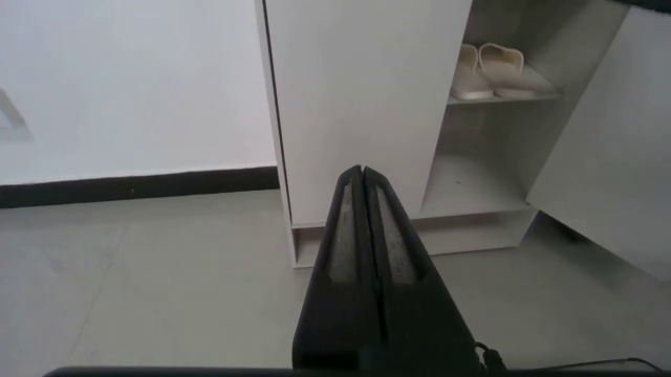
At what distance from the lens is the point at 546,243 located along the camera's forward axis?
867mm

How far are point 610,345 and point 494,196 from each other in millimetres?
372

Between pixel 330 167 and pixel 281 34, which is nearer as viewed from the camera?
pixel 281 34

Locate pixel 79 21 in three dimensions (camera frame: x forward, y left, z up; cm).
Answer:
(66.7, 49.7, 33.4)

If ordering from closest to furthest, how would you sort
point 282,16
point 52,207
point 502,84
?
1. point 282,16
2. point 502,84
3. point 52,207

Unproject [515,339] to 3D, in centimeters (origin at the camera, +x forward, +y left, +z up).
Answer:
(70.2, -37.2, -30.4)

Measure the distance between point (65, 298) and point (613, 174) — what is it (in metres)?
1.126

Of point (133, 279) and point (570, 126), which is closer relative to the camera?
point (570, 126)

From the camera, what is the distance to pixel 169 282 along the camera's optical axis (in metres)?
0.779

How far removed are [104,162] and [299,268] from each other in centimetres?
57.2

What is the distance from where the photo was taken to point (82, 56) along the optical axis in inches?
27.90

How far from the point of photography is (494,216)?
881 mm

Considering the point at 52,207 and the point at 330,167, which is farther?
the point at 52,207

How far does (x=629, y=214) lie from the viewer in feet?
1.983

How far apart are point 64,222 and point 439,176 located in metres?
0.969

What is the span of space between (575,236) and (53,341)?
3.975 ft

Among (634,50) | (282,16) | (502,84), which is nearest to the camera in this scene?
(282,16)

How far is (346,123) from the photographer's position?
0.535m

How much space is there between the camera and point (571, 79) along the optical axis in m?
0.624

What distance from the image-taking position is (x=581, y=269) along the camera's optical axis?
81.9cm

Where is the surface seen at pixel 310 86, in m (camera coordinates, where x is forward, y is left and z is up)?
(0.481, 0.033, 0.148)

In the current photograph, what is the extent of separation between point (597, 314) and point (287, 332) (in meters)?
0.668

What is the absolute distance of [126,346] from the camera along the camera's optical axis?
2.235ft
